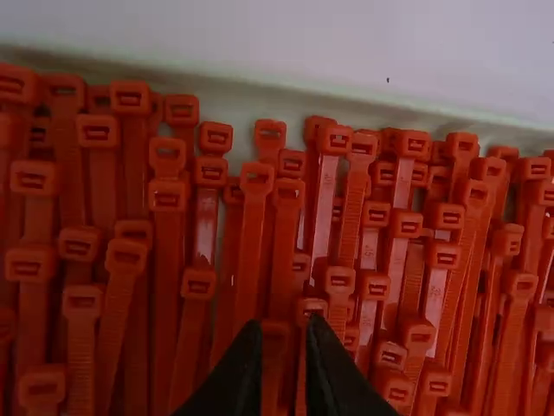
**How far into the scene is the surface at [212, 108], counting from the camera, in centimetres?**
About 10.0cm

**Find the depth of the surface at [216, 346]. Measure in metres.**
About 0.100m

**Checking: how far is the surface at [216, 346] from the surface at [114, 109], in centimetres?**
About 7.2cm

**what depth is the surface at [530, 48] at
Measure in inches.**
About 5.2in

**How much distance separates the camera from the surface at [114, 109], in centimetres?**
About 8.7cm

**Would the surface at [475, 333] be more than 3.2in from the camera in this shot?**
Yes

